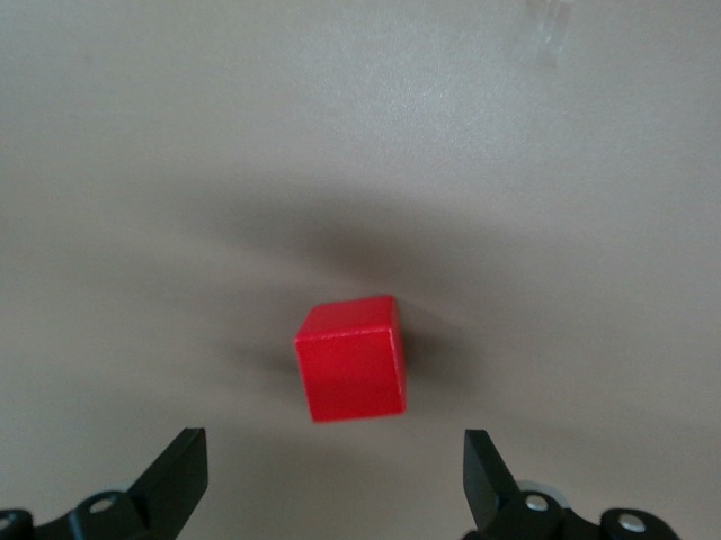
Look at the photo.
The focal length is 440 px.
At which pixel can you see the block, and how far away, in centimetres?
x=350, y=358, 20.9 centimetres
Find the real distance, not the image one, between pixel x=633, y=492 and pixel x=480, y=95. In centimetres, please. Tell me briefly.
~26.1 centimetres
